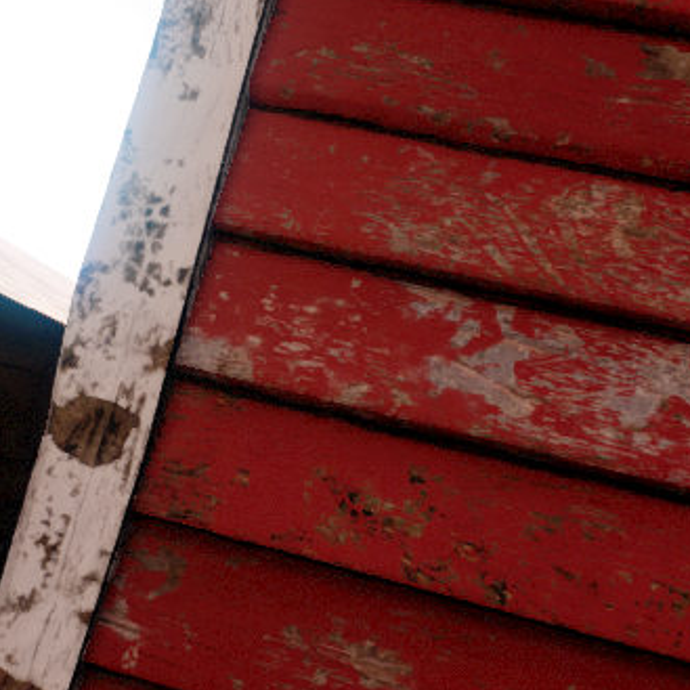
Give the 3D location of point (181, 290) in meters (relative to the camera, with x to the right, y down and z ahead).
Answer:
(-0.23, -0.07, 0.97)

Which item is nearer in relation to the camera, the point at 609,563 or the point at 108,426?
the point at 609,563

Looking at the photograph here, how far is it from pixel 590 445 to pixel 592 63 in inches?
21.5

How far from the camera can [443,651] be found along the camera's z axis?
845 millimetres

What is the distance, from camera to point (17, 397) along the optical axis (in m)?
3.19

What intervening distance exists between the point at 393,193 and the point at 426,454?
1.23 ft

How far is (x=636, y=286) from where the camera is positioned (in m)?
0.91

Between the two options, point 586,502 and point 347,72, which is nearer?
point 586,502

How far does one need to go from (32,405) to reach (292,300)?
9.07ft

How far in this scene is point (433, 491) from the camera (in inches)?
35.2

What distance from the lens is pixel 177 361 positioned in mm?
969

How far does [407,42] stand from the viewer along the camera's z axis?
3.43 feet

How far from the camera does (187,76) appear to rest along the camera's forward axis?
3.43ft

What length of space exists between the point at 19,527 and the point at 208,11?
0.80 meters

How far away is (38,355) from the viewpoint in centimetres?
326

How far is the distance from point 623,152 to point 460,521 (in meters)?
0.56

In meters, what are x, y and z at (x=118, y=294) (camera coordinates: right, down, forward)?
(-0.32, -0.07, 0.98)

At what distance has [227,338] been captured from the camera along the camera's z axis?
97cm

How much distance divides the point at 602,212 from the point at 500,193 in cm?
14

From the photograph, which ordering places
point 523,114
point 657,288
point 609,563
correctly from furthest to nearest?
point 523,114 > point 657,288 > point 609,563

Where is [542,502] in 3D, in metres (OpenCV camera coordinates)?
(0.27, 0.21, 0.87)

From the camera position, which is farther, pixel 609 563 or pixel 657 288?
pixel 657 288

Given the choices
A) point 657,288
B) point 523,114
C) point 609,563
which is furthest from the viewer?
point 523,114
